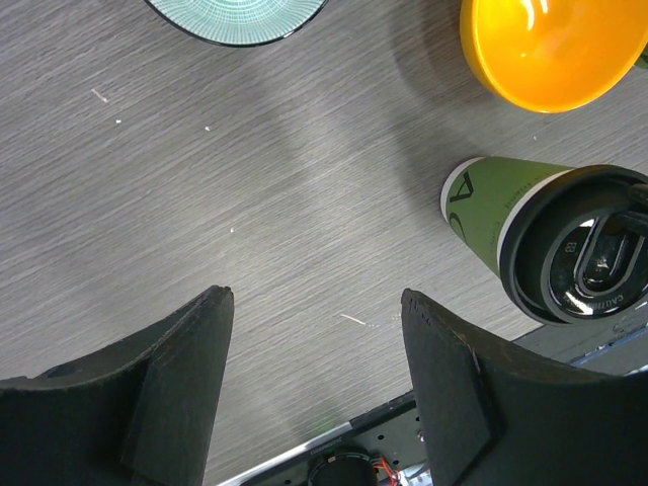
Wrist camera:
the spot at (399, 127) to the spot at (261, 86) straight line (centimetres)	10
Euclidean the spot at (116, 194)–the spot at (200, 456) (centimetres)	21
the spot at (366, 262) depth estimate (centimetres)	32
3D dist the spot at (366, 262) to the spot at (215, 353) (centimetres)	20
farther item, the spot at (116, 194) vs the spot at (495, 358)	spot at (116, 194)
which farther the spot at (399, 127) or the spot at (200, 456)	spot at (399, 127)
